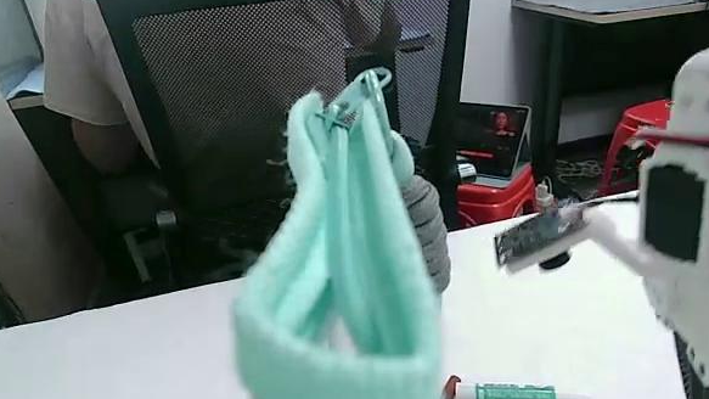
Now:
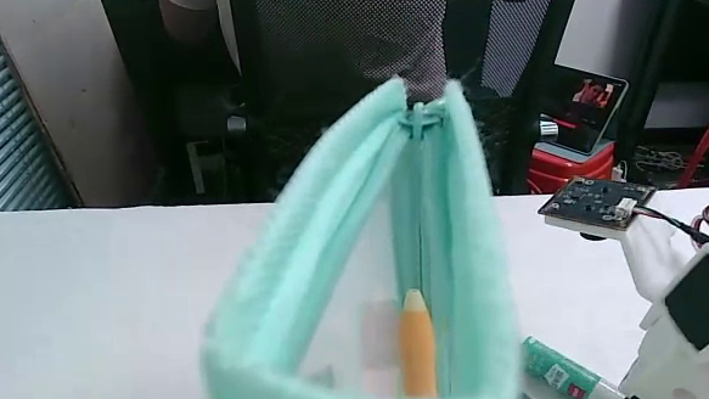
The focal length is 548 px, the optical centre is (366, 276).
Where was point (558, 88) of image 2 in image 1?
[469, 123]
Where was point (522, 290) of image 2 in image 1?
[454, 323]
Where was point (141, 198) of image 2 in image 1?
[84, 302]
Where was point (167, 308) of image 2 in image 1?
out of view
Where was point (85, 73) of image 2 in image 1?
[8, 188]
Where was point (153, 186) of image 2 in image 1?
[95, 284]
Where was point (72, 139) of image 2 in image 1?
[3, 254]
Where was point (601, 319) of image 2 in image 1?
[528, 336]
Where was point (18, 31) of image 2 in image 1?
out of view
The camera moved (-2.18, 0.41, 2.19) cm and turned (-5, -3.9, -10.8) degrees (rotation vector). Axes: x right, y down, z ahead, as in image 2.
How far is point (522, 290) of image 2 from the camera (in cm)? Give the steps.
In image 1: (454, 323)
Lens distortion: small
Without the rotation = (454, 323) rotated by (5, 3.9, 10.8) degrees = (486, 295)
Parallax in x = 486 - 522 = -36 px
Pixels from centre = 486 - 366 = 120 px
Depth = (focal length × move right - pixels from centre × move ahead) / parallax = (548 × (-2.18) - 120 × 2.19) / (-36) = (-1194.64 - 262.8) / (-36) = -1457.44 / (-36) = 40.5 cm
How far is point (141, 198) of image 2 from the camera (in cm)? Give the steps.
In image 1: (84, 302)
Lens distortion: small
Without the rotation = (84, 302) rotated by (5, 3.9, 10.8) degrees = (133, 206)
Parallax in x = 133 - 141 = -8 px, too small to triangulate
Depth by eye ≈ 99.8 cm
